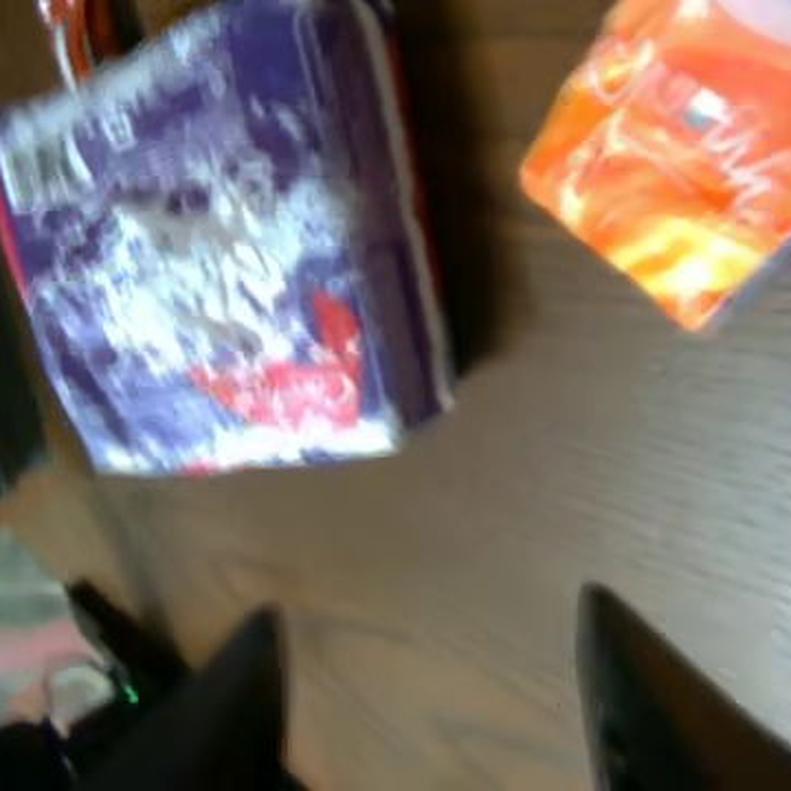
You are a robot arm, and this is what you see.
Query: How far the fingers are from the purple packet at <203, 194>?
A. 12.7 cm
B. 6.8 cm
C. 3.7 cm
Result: A. 12.7 cm
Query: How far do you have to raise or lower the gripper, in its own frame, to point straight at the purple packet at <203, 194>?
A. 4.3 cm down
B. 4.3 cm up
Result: B. 4.3 cm up
